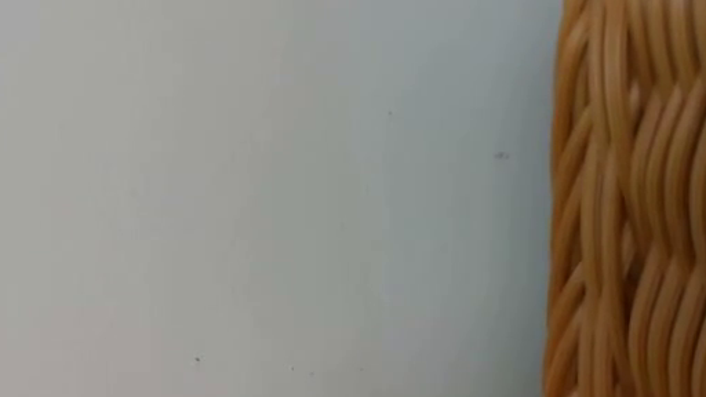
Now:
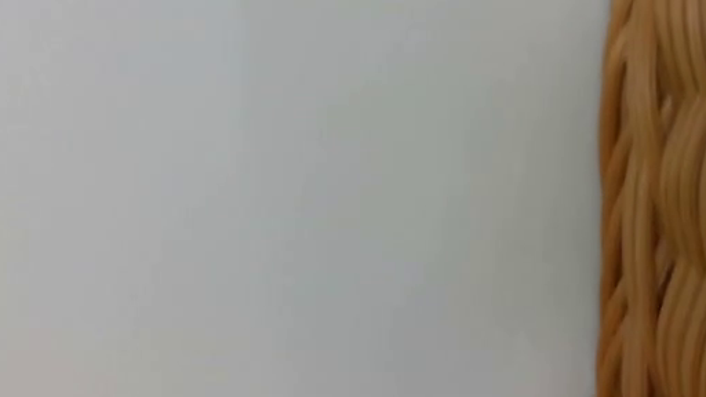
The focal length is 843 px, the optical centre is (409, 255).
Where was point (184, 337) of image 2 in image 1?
out of view
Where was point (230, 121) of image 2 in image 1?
out of view
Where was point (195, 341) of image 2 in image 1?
out of view
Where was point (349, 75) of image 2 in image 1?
out of view
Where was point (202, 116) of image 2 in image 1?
out of view
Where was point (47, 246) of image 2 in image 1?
out of view
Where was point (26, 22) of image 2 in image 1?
out of view
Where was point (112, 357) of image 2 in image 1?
out of view
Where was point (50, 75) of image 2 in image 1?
out of view
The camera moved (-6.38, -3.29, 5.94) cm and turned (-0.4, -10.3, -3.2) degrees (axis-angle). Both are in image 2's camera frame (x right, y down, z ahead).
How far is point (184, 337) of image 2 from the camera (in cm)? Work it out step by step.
Same point in image 1: out of view, so can't triangulate
Depth ≈ 13.6 cm
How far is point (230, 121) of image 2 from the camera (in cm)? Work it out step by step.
Same point in image 1: out of view, so can't triangulate
Depth ≈ 13.4 cm
